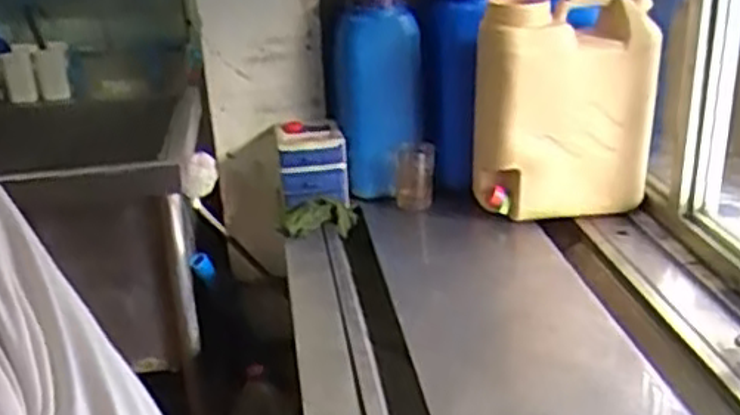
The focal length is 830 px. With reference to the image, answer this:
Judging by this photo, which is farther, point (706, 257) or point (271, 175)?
point (271, 175)

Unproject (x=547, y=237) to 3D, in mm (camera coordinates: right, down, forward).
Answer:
(311, 52, 1453)

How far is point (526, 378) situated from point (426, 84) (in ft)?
1.840

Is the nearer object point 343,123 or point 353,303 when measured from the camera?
point 353,303

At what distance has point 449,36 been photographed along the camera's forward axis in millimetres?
1401

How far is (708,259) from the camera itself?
1.410 meters

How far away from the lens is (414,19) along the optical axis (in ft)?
5.332

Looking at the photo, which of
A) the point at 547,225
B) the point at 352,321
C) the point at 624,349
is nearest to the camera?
the point at 624,349

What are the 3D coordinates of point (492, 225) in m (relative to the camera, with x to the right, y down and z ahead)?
(0.232, 0.034, 1.562)

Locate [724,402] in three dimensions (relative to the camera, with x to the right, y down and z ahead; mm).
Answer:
(496, 273, 1153)

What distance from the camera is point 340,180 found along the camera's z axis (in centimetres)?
166.1

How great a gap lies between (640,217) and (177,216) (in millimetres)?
840

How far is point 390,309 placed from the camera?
51.09 inches

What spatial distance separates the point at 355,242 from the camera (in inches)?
60.17

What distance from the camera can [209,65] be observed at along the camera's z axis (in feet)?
5.661

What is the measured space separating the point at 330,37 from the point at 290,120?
0.659ft

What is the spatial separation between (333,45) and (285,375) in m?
0.675

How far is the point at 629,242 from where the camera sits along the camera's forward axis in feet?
5.019

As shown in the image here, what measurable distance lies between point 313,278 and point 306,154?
0.989ft

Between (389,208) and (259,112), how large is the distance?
13.49 inches

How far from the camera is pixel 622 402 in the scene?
42.82 inches

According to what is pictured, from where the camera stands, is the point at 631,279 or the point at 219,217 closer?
the point at 631,279

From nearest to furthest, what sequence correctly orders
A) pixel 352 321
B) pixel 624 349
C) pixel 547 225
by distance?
pixel 624 349 → pixel 352 321 → pixel 547 225
